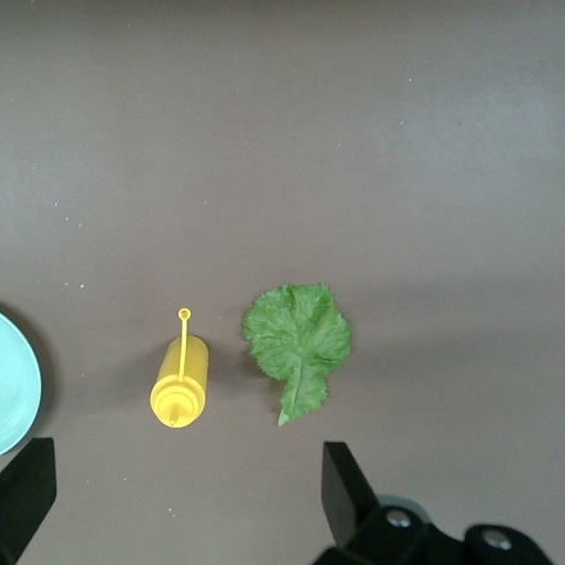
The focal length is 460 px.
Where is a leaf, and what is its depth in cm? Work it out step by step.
Location: (297, 332)
Edges: (278, 287), (324, 400)
Size in pixels = √((324 - 278)² + (400 - 287)²) = 122 px
Physical size ≈ 14.5 cm
Depth = focal length × physical size / size in pixels = 460 × 14.5 / 122 = 54.7 cm
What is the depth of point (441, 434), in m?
0.552
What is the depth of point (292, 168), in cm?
50.4
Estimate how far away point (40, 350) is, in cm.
53.0
